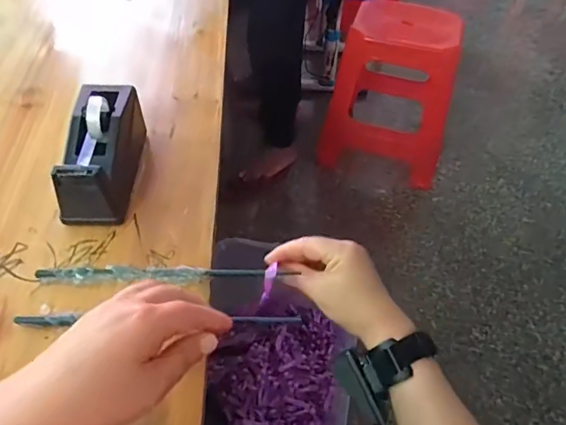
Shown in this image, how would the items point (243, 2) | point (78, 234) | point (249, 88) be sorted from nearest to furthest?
point (78, 234) < point (243, 2) < point (249, 88)

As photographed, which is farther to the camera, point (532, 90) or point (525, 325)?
point (532, 90)

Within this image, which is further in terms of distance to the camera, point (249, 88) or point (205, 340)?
point (249, 88)

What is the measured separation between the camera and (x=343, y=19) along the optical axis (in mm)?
1713

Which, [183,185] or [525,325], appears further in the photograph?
[525,325]

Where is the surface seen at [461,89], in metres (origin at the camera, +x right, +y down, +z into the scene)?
(0.793, -0.546, 2.035)

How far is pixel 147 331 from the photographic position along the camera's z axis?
0.941 ft

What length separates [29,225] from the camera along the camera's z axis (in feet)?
1.509

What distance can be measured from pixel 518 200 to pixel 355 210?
0.587m

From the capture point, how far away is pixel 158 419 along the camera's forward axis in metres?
0.343

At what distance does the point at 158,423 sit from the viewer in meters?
0.341

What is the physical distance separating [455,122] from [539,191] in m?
0.401

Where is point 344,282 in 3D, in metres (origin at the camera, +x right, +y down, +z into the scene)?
(0.058, 0.066, 0.430)

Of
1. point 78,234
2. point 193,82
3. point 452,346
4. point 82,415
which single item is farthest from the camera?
point 452,346

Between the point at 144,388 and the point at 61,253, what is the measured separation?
0.214 metres

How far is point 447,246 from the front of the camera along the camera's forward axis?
1.425 meters

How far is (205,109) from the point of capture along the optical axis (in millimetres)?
601

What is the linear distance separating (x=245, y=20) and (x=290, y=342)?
97.3cm

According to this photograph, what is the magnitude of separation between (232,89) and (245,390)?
1.076 metres

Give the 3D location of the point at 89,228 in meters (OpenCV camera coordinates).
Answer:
(-0.193, 0.016, 0.462)

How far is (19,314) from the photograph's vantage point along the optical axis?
1.295 feet

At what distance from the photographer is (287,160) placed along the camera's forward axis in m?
1.500

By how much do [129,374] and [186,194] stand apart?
0.250 m
